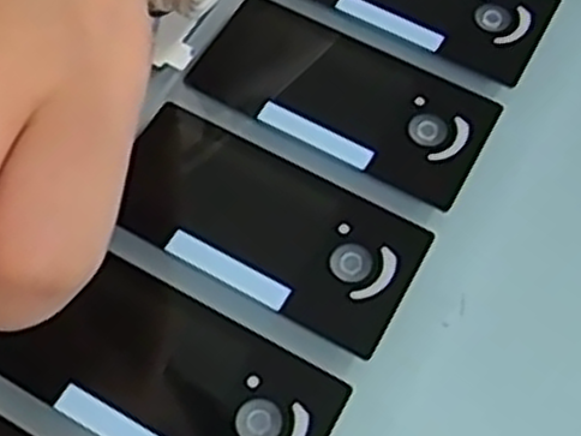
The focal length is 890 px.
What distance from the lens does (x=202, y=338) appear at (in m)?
0.16

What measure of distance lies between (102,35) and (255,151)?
4.8 centimetres

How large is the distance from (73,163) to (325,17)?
3.24 inches

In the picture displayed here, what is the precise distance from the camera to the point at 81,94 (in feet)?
0.42

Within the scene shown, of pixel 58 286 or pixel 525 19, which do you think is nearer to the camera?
pixel 58 286

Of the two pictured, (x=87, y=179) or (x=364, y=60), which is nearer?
(x=87, y=179)

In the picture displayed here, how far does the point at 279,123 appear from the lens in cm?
17.7

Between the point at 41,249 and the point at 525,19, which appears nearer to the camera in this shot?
the point at 41,249

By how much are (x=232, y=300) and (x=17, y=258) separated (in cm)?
5.0

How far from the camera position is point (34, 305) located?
12.6 cm

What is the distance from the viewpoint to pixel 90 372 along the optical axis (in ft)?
0.51

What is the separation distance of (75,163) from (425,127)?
0.08 metres

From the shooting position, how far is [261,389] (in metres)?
0.15

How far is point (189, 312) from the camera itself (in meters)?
0.16

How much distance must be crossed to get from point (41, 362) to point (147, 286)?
22mm

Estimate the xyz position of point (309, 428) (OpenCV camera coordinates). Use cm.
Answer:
(0.3, 3.4, 15.1)

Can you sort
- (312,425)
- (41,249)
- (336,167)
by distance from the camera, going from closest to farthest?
(41,249) → (312,425) → (336,167)

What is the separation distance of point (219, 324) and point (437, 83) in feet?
0.22

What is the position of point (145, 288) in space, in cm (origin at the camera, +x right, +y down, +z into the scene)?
(-2.6, 1.3, 16.2)

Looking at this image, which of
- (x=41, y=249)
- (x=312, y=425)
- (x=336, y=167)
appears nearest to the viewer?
(x=41, y=249)

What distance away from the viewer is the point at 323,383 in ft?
0.50

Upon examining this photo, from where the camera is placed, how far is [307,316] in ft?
0.52

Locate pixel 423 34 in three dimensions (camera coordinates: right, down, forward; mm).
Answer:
(28, -39, 185)
